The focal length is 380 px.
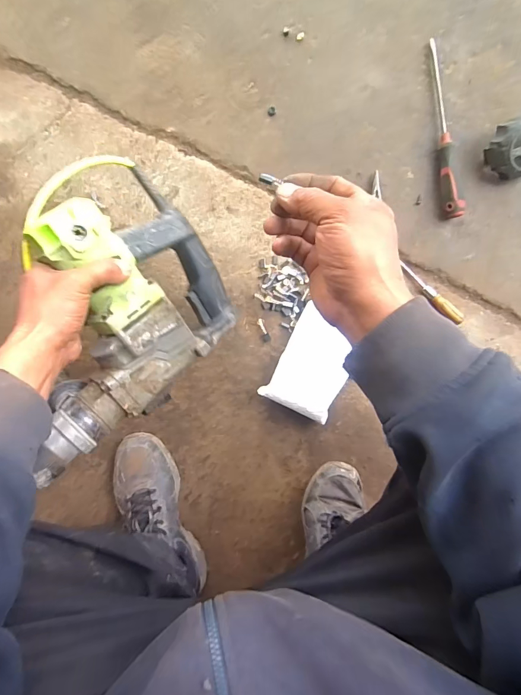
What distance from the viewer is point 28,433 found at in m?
0.328

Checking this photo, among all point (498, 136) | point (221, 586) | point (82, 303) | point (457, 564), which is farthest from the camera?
point (221, 586)

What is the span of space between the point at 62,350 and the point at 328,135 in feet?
1.670

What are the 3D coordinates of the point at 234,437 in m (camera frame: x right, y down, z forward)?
(-0.045, 0.158, 0.664)

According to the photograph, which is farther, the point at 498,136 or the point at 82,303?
the point at 498,136

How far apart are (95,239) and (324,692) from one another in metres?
0.422

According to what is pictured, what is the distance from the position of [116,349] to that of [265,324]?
0.280 metres

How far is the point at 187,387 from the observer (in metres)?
0.654

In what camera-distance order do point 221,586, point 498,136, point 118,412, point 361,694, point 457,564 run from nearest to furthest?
point 361,694 < point 457,564 < point 118,412 < point 498,136 < point 221,586

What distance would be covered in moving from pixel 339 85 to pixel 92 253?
0.476 m

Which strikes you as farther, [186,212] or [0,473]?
[186,212]

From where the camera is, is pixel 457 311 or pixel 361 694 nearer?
pixel 361 694

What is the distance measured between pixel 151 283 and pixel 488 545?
402 millimetres

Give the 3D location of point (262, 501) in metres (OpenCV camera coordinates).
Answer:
(0.004, 0.281, 0.694)

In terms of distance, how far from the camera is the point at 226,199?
62.6cm

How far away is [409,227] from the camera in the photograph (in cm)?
61.6

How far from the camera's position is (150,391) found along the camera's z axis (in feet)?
1.549

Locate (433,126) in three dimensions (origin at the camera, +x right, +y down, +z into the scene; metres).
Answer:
(0.276, -0.353, 0.603)

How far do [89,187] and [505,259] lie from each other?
70.7cm

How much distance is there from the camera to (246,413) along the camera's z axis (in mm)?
663

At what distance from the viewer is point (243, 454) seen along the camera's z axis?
0.670 meters

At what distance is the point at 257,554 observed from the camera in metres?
0.683

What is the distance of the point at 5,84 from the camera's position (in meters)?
0.619
